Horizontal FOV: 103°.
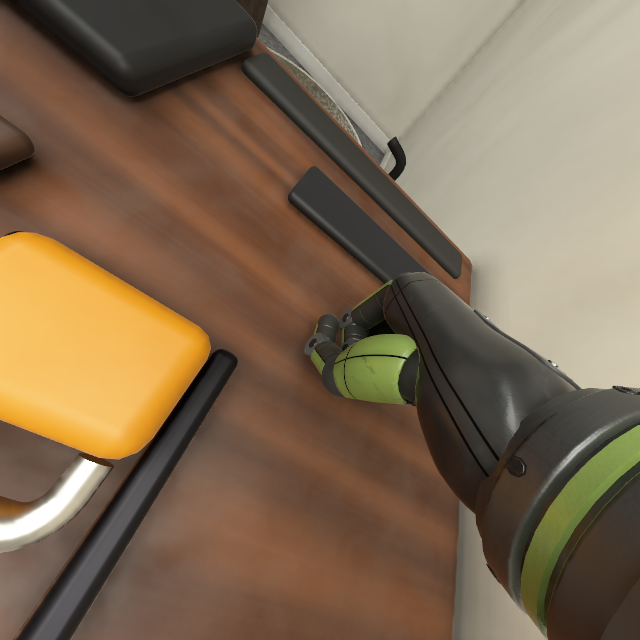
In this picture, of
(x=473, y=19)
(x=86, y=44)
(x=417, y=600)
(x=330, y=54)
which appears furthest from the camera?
(x=330, y=54)

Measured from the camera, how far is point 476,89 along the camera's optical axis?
39.42 inches

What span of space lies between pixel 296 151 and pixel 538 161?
1.468 ft

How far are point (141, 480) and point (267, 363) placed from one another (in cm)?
8.8

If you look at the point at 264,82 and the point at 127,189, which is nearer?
the point at 127,189

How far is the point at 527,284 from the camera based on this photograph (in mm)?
312

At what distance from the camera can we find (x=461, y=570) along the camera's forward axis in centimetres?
20.8

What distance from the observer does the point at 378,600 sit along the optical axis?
0.532 ft

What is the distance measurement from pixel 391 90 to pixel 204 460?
7.291ft

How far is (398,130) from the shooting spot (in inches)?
70.10

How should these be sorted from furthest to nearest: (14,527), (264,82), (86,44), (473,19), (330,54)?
(330,54) → (473,19) → (264,82) → (86,44) → (14,527)

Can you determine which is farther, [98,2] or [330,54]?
[330,54]

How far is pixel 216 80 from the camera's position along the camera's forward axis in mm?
228

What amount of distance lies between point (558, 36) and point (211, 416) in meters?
1.180

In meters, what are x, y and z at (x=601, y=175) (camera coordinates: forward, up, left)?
(0.317, 0.182, -0.354)

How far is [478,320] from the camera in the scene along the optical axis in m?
0.093

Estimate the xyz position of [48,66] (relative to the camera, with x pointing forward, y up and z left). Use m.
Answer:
(0.156, 0.157, 0.168)

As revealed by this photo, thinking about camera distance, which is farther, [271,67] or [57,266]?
[271,67]

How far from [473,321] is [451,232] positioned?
52.1cm

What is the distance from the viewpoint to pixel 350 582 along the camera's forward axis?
0.513ft

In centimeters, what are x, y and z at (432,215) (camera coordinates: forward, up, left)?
(65.1, 27.0, -29.0)

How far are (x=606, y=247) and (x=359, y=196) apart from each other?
0.263m

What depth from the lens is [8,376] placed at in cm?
6.8
